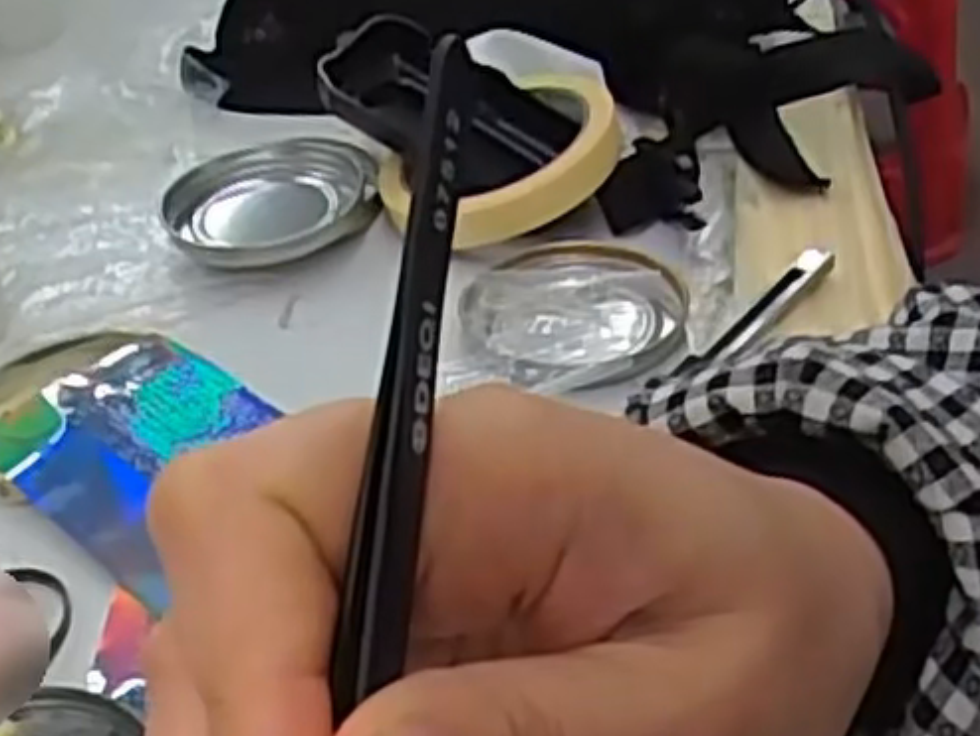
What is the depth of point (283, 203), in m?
0.528
